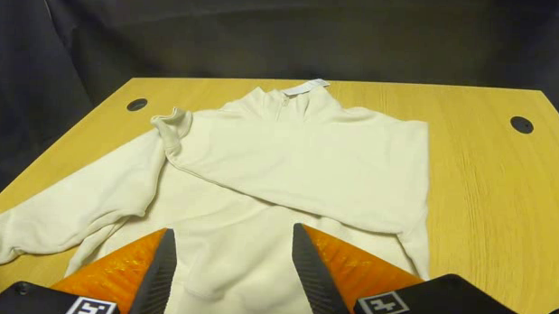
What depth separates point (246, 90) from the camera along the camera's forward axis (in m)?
0.643

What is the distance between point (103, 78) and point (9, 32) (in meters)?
0.412

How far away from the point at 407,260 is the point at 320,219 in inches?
4.59

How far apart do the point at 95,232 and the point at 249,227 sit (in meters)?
0.202

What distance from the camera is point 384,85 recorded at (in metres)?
0.586

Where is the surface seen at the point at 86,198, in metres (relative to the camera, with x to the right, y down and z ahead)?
(-0.330, 0.097, 0.426)

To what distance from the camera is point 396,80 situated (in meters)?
0.589

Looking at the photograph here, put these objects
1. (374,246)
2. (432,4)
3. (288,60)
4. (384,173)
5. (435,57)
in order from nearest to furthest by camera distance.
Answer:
(374,246), (384,173), (432,4), (435,57), (288,60)

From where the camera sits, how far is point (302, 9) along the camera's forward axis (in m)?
0.518

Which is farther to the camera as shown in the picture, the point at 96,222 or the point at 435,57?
the point at 435,57

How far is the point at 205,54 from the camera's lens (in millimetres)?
665

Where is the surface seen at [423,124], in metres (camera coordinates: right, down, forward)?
(0.250, -0.053, 0.455)

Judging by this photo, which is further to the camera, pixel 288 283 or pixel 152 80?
pixel 152 80

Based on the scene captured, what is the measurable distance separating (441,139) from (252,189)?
0.315 meters

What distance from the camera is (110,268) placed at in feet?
0.331

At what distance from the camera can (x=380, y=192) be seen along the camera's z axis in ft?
1.122

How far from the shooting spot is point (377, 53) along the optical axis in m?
0.552

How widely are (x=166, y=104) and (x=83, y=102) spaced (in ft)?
1.734

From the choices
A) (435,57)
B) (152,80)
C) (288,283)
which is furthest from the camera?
(152,80)

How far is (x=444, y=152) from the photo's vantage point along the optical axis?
0.403m

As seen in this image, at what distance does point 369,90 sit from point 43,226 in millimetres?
693

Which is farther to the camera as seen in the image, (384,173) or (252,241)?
(384,173)

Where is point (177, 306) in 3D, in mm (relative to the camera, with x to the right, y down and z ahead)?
(-90, 172, 239)
